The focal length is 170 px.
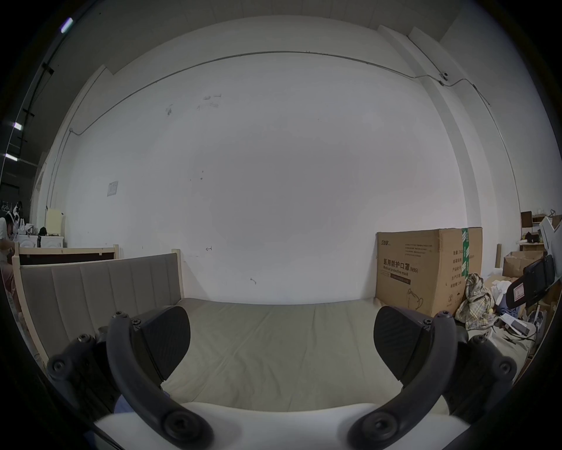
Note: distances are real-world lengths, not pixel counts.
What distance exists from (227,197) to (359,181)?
998mm

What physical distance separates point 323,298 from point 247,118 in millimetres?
1564

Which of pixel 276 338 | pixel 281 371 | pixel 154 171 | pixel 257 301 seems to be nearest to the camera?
pixel 281 371

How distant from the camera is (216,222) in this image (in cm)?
116.4

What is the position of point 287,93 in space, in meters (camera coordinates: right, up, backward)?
(0.057, 1.219, -1.223)

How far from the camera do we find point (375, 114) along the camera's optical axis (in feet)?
3.876

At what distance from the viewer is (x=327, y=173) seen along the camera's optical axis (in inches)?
45.68

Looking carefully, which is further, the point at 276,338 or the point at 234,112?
the point at 234,112

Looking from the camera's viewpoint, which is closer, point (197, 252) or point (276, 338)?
point (276, 338)

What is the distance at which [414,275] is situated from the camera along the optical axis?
678 millimetres

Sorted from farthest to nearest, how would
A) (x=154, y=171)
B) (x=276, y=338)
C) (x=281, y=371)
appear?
(x=154, y=171)
(x=276, y=338)
(x=281, y=371)

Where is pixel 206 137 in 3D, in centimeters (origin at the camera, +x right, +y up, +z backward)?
(-64.9, 76.4, -121.7)

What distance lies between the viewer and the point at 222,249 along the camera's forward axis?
3.773 ft

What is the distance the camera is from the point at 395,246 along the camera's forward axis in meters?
0.885

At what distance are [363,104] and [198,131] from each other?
1.571m

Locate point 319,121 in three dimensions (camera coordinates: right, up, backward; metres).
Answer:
(0.316, 0.868, -1.192)

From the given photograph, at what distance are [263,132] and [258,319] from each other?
133.2cm

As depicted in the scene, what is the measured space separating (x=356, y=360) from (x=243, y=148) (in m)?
1.460

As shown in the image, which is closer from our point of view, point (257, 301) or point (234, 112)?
point (257, 301)

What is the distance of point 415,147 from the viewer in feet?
3.761

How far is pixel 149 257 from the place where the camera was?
80.0cm

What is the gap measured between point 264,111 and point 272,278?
1360 mm

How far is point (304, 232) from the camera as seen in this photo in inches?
44.86
